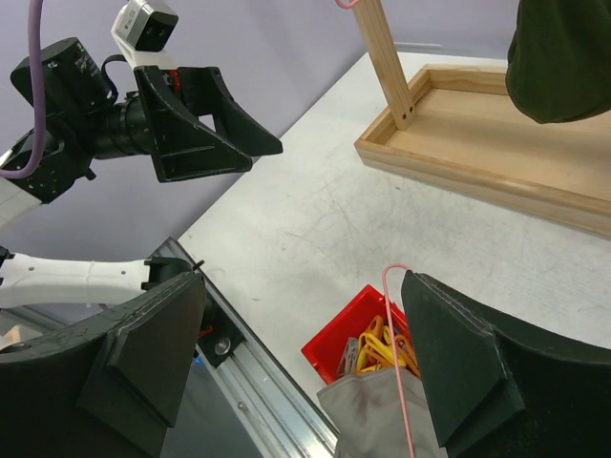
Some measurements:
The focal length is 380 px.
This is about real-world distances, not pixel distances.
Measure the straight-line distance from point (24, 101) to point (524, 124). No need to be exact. 82 cm
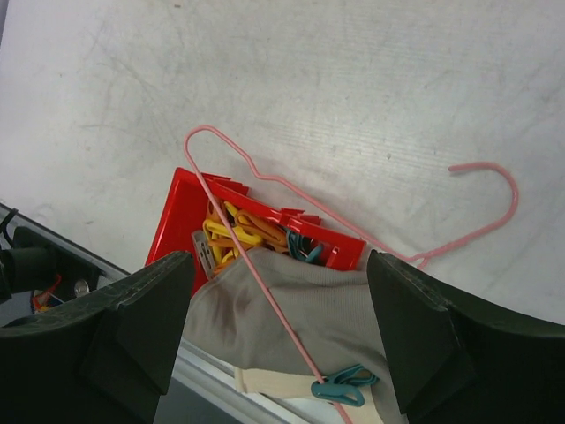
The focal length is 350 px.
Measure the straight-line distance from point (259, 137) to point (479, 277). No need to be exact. 25 cm
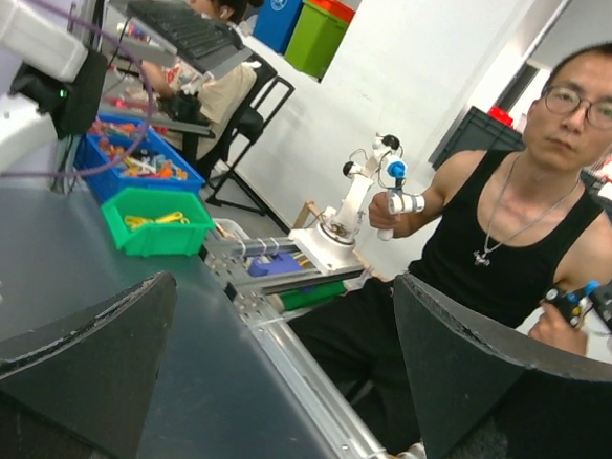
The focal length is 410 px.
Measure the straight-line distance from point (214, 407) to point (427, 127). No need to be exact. 189 cm
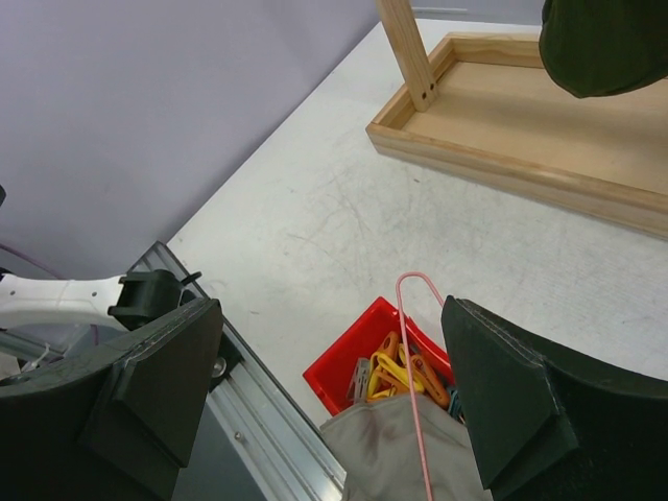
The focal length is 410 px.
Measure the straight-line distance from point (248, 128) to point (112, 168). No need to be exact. 27 cm
